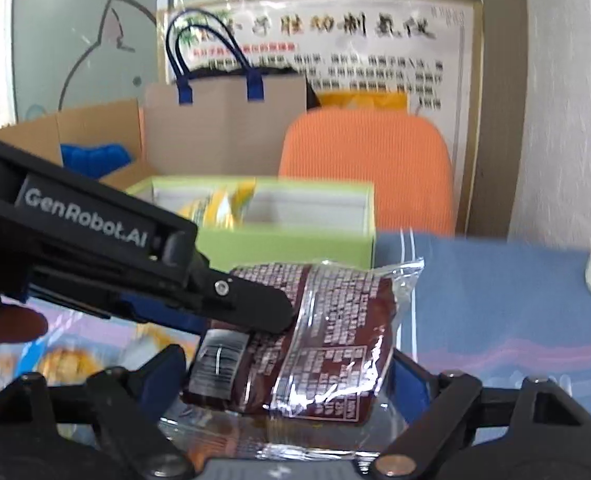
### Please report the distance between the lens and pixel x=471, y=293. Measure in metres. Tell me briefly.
It's about 0.379m away.

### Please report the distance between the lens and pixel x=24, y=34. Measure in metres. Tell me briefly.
It's about 1.222m away.

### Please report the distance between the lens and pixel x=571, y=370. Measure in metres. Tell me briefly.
It's about 0.255m away.

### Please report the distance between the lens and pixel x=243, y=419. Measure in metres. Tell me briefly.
It's about 0.120m away.

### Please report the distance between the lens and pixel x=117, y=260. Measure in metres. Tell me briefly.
It's about 0.091m away.

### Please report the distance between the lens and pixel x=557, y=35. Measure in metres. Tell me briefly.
It's about 0.663m away.

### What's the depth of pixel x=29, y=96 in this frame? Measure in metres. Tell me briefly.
1.330m from the camera.

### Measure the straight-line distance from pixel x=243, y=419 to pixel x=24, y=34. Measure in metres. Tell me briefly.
Around 1.860m.

